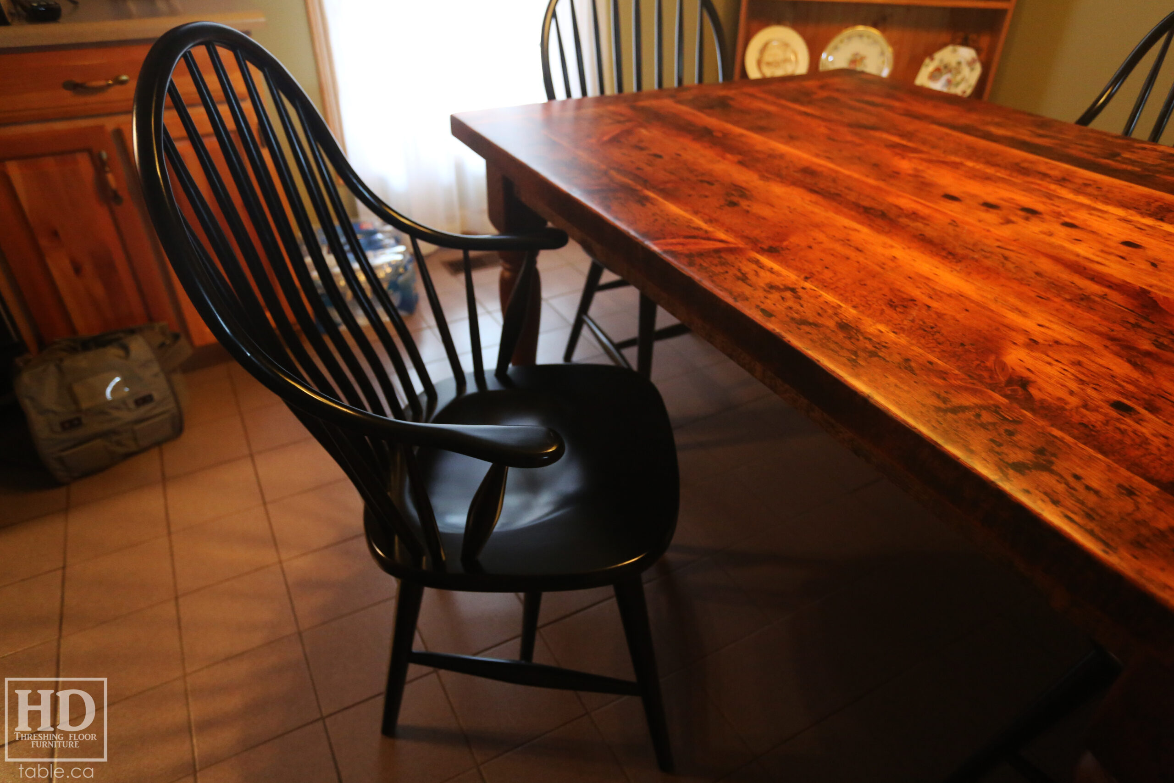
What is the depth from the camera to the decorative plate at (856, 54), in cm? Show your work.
Edge pixels: (820, 56), (893, 56)
True size across the line of sight ≈ 27.8 cm
Size in pixels = 893 - 820 = 73 px
Focal length ≈ 700 px
Distance from the camera = focal length * true size / size in pixels = 700 * 27.8 / 73 = 266.6 cm
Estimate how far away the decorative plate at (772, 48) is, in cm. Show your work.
Edge pixels: (744, 55), (809, 55)
True size across the line of sight ≈ 26.0 cm
Size in pixels = 809 - 744 = 65 px
Distance from the camera = focal length * true size / size in pixels = 700 * 26.0 / 65 = 280.0 cm
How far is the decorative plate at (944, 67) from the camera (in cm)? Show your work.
Edge pixels: (923, 61), (980, 75)
True size across the line of sight ≈ 21.8 cm
Size in pixels = sqrt((980 - 923)^2 + (75 - 61)^2) = 59 px
Distance from the camera = focal length * true size / size in pixels = 700 * 21.8 / 59 = 258.6 cm
